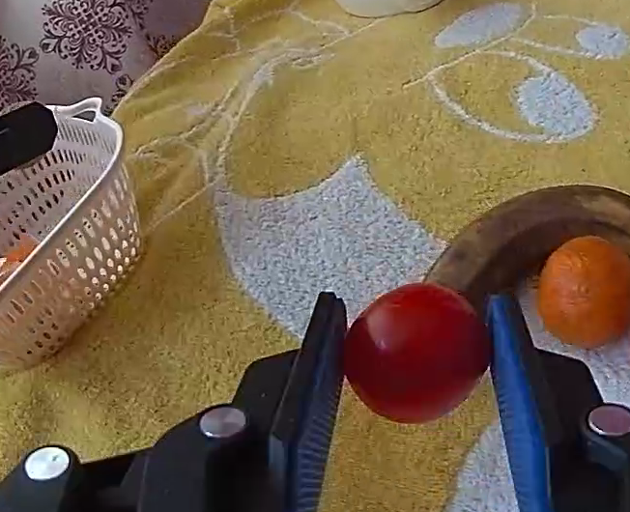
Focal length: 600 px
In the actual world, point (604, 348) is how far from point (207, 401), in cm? It's about 16.9 centimetres.
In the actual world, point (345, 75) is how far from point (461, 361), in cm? It's about 31.5 centimetres.
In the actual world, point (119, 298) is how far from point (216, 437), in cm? It's about 26.5 centimetres.
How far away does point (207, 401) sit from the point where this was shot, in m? The camera is 0.262 metres from point (207, 401).
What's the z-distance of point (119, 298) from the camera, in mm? The camera is 330 millimetres from point (119, 298).
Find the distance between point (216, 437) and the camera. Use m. The camera is 0.084 metres from point (216, 437).
